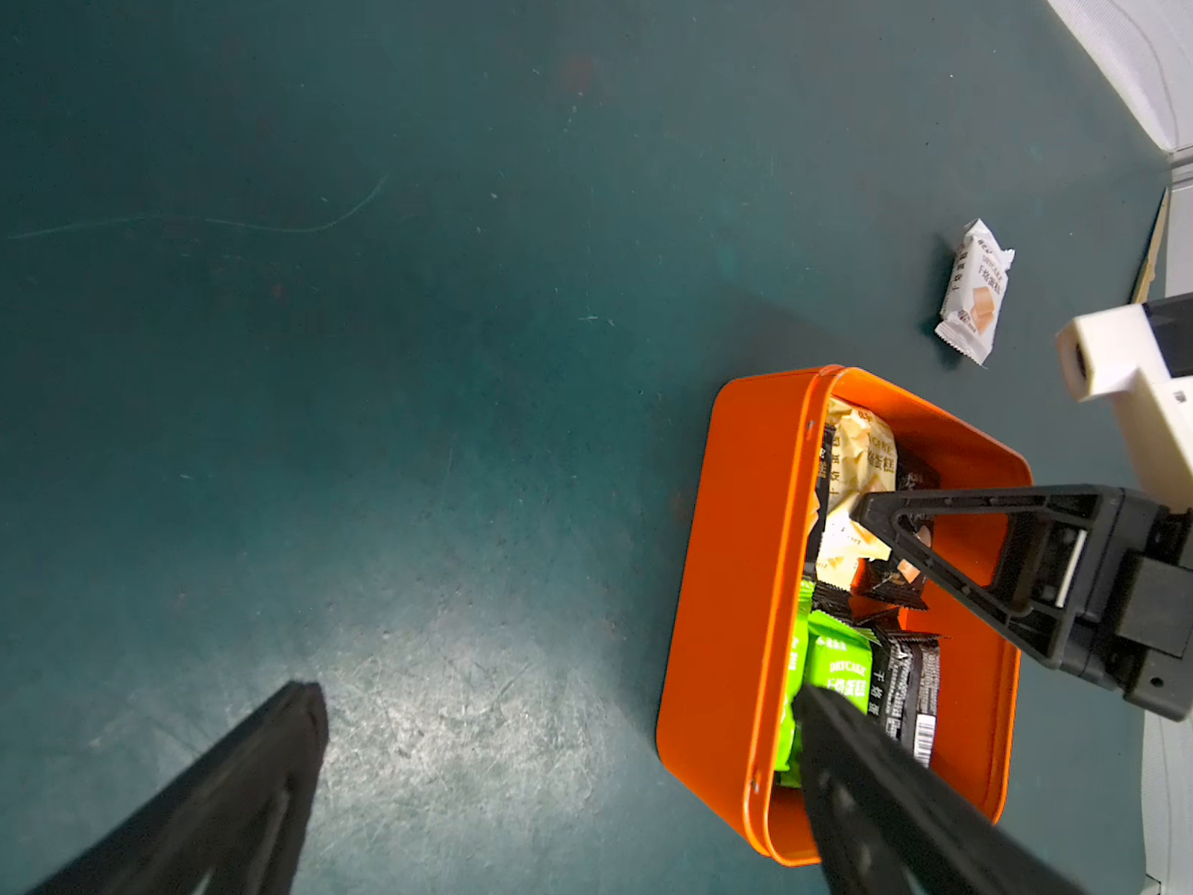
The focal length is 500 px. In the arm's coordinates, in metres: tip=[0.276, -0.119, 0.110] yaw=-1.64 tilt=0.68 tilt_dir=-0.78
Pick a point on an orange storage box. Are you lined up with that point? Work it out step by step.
Orange storage box: at (724, 694)
Going straight down, the gripper lands at: (437, 592)
Error right in the image ≈ 0.105 m
Error up in the image ≈ -0.043 m
Image right, in the arm's axes = (cos(yaw), sin(yaw)) = (cos(-1.64), sin(-1.64)) = (-0.069, -0.998)
Image up, in the arm's axes = (-sin(yaw), cos(yaw)) = (0.998, -0.069)
Move = error right * image right + error up * image up = 0.105 * (-0.069, -0.998) + (-0.043) * (0.998, -0.069) = (-0.050, -0.102) m
New position = tip + move = (0.276, -0.119) + (-0.050, -0.102) = (0.226, -0.221) m
Length of the move = sqrt((-0.050)^2 + (-0.102)^2) = 0.114 m
Lined up (within 0.02 m)? 0.114 >= 0.02, so no
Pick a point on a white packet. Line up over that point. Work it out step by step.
White packet: at (982, 262)
Going straight down, the gripper lands at: (437, 592)
Error right in the image ≈ 0.359 m
Error up in the image ≈ 0.163 m
Image right, in the arm's axes = (cos(yaw), sin(yaw)) = (cos(-1.64), sin(-1.64)) = (-0.069, -0.998)
Image up, in the arm's axes = (-sin(yaw), cos(yaw)) = (0.998, -0.069)
Move = error right * image right + error up * image up = 0.359 * (-0.069, -0.998) + 0.163 * (0.998, -0.069) = (0.138, -0.370) m
New position = tip + move = (0.276, -0.119) + (0.138, -0.370) = (0.414, -0.489) m
Length of the move = sqrt(0.138^2 + (-0.370)^2) = 0.395 m
Lined up before the move (within 0.02 m)? 0.395 >= 0.02, so no
